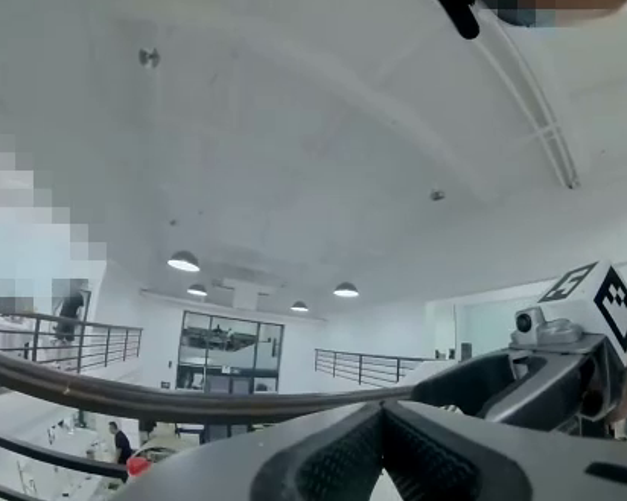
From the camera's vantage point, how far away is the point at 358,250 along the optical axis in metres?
5.345

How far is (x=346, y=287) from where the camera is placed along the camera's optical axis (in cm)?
451.3

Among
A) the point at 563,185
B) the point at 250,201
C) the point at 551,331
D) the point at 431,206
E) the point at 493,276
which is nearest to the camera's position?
the point at 551,331

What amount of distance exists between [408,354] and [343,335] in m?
2.333

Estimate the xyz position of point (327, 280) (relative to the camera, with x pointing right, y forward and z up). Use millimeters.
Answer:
(434, 7171, -948)

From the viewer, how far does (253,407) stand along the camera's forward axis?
584 millimetres

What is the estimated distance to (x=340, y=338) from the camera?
246.66 inches

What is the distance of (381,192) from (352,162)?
751 mm

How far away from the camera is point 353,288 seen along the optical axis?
448.8 cm

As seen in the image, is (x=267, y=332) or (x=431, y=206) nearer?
(x=431, y=206)

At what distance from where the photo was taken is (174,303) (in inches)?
259.58

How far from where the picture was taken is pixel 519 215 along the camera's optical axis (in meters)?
2.567

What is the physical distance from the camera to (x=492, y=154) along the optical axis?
225.6cm

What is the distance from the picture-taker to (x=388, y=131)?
8.218 ft

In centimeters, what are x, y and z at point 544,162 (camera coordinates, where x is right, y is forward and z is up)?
(284.0, 197.5, 130.3)

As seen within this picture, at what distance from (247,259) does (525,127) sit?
253.26 inches

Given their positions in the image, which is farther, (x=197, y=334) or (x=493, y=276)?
(x=197, y=334)

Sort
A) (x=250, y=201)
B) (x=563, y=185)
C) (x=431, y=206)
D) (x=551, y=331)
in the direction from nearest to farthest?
(x=551, y=331) < (x=563, y=185) < (x=431, y=206) < (x=250, y=201)

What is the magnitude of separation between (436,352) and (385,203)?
139.52 inches

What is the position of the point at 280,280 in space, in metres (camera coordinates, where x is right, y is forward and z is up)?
(-1.013, 7.121, -0.916)

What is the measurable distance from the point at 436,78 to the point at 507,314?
4.713 metres

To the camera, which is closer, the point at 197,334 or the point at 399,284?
the point at 399,284

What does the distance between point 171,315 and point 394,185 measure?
22.656 feet
